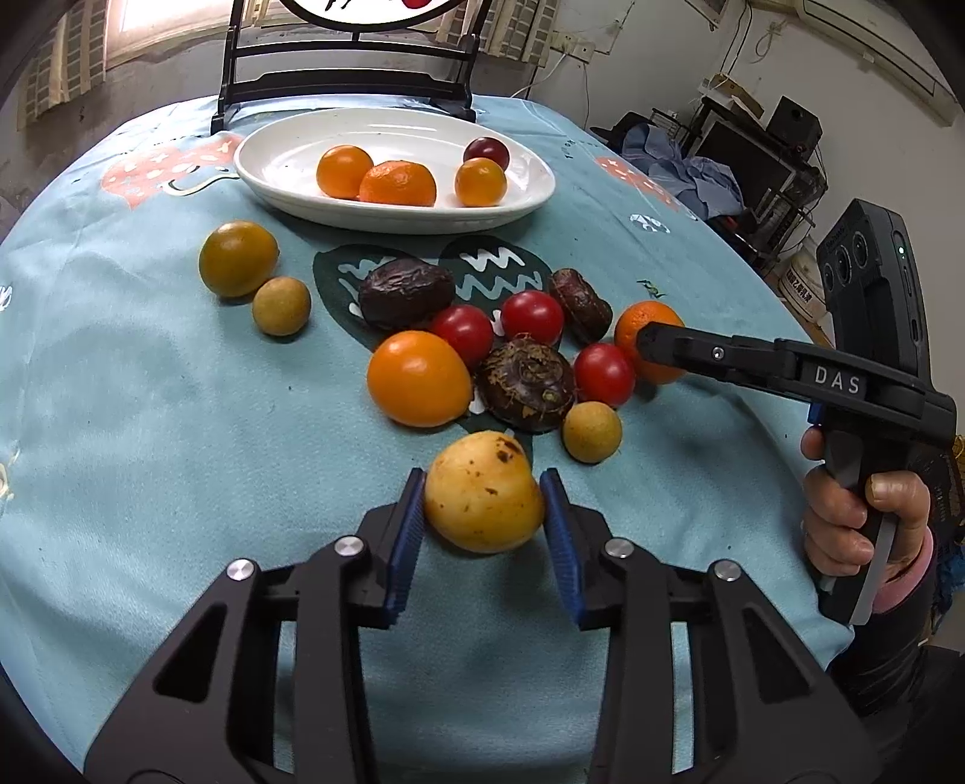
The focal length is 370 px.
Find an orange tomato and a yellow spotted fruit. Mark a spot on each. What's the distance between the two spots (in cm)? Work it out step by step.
Orange tomato: pixel (419, 377), depth ≈ 12.5 cm
Yellow spotted fruit: pixel (484, 493), depth ≈ 10.0 cm
Offset across the image ≈ 3.9 cm
Depth offset = 12.5 − 10.0 = 2.5 cm
Straight-line distance = √(offset across the image² + depth offset²) = √(3.9² + 2.5²) = 4.6 cm
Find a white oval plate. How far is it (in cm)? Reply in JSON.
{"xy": [271, 172], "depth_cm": 21.9}
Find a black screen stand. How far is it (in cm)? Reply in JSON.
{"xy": [344, 85], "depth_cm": 36.2}
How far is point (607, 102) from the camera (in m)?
1.087
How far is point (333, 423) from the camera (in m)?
0.132
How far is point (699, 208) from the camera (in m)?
0.865
